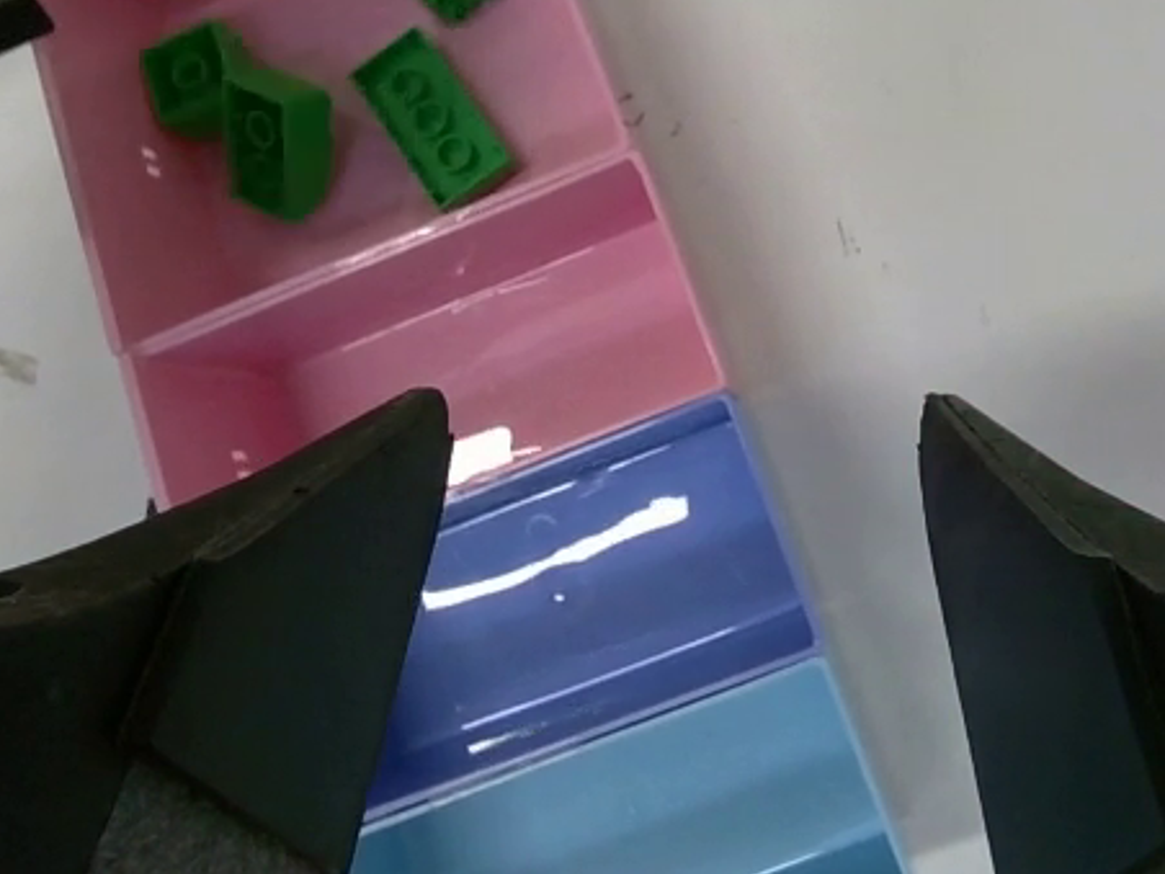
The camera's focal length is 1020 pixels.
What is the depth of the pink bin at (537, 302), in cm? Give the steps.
Real size ≈ 17.7 cm
Opposite edges: (91, 260), (598, 63)
Size in the image = √((598 - 91)² + (260 - 63)²) = 544 px
Distance from the camera = focal length · real size / size in the image = 1020 · 17.7 / 544 = 33.2 cm
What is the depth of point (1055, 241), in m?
0.348
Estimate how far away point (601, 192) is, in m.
0.310
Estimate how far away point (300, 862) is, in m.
0.100
